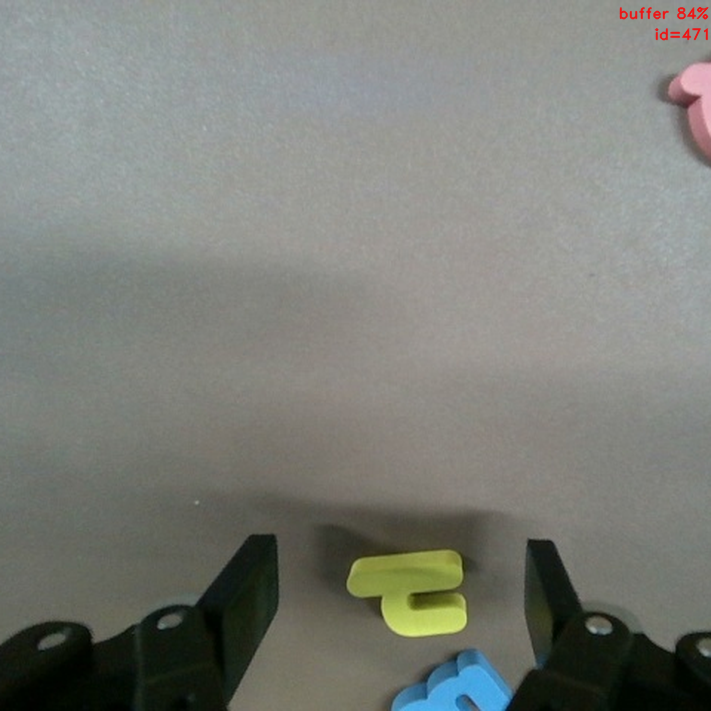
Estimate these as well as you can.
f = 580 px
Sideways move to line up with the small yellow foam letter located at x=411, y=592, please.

I need to move sideways to line up with the small yellow foam letter located at x=411, y=592, and the move is 0.3 cm to the right.

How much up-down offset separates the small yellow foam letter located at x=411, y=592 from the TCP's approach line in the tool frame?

In the wrist view, the vertical jog that puts the tool tip in line with the small yellow foam letter located at x=411, y=592 is 0.4 cm down.

